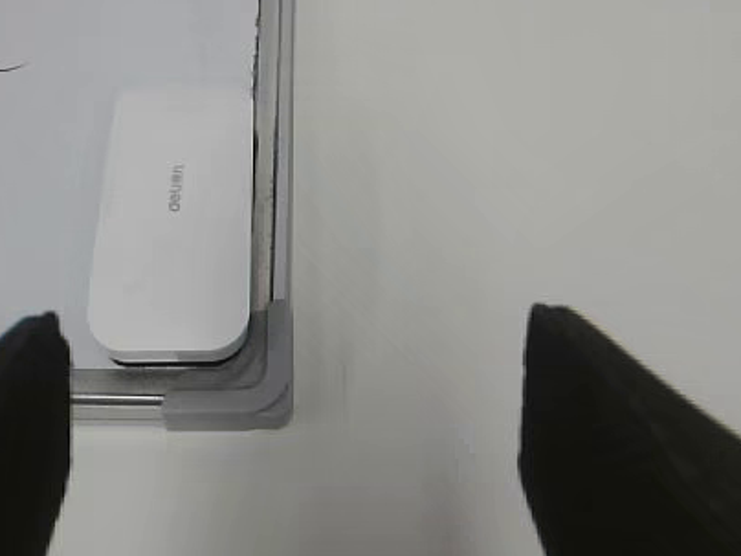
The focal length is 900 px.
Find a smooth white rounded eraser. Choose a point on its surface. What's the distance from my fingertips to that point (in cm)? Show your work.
Where the fingertips would meet: pixel (294, 373), depth ≈ 12.1 cm
Smooth white rounded eraser: pixel (173, 226), depth ≈ 39.3 cm
Ahead = object depth - fingertip depth = 39.3 - 12.1 = 27.2 cm
Right of the fingertips ≈ -5.6 cm
Down from the fingertips ≈ -0.7 cm
Total distance = √(ahead² + right² + down²) = √(27.2² + (-5.6)² + (-0.7)²) = 27.8 cm
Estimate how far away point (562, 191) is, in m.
0.41
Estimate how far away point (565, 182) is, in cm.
41.8
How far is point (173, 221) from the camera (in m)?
0.39
